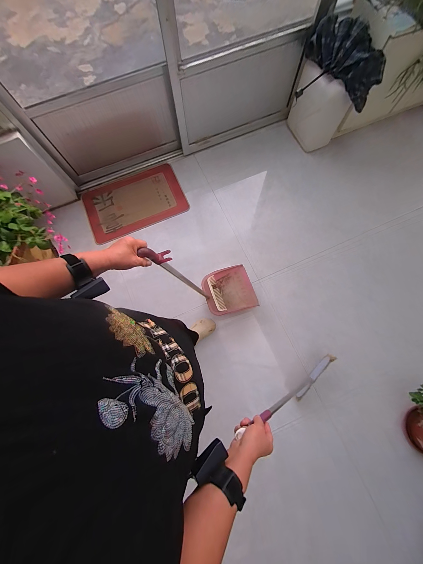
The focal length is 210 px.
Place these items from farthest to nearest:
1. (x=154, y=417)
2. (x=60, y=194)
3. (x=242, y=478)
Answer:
(x=60, y=194) > (x=242, y=478) > (x=154, y=417)

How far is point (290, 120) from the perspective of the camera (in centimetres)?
151.8

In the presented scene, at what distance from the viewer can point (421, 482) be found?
1.095m

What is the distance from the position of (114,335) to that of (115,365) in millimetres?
36

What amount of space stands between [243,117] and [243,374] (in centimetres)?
172.7

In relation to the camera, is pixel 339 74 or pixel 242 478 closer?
pixel 242 478

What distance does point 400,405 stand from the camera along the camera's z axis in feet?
3.835

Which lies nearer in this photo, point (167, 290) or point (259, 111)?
point (167, 290)

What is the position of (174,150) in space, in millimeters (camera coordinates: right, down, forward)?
(-279, -1005, 1668)

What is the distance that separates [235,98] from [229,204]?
0.639 m

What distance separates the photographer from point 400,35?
111.1 cm

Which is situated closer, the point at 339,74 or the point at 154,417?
the point at 154,417

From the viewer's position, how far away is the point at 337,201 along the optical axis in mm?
1515

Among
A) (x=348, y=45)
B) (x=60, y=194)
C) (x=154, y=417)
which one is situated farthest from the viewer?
(x=60, y=194)

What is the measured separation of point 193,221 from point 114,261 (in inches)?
43.56

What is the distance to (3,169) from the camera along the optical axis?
3.931 feet

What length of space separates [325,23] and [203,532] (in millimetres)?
2006

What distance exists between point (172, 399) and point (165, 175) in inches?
65.91

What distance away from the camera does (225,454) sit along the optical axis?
386 millimetres

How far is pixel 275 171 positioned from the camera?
1596mm

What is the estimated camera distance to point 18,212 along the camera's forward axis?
3.773 feet

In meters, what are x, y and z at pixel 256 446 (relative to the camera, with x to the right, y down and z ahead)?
(0.092, 0.334, 0.422)

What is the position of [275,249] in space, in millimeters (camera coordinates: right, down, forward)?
(429, -214, 1432)
